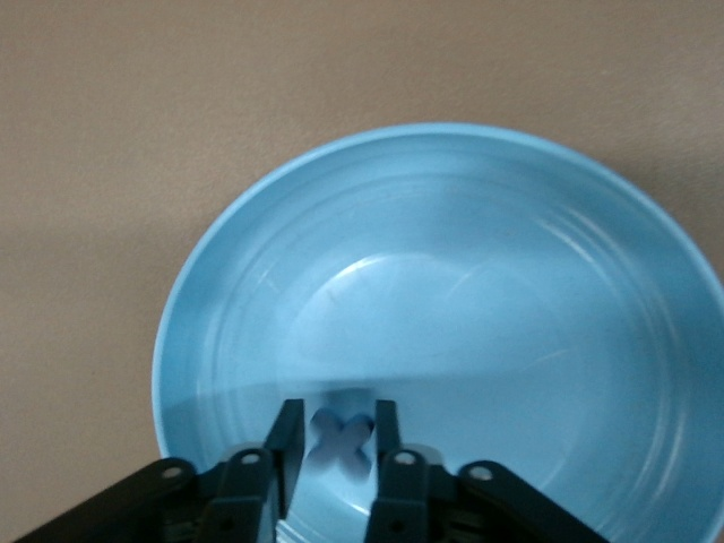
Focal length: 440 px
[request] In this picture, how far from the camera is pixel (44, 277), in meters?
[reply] approx. 0.186 meters
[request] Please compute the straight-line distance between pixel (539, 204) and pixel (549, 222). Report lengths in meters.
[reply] approx. 0.008 meters
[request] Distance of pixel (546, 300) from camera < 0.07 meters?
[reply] no
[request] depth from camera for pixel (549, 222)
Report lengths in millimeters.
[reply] approx. 148 millimeters
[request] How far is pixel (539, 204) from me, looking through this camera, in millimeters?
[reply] approx. 145 millimeters
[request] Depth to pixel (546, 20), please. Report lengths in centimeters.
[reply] approx. 14.6 centimeters
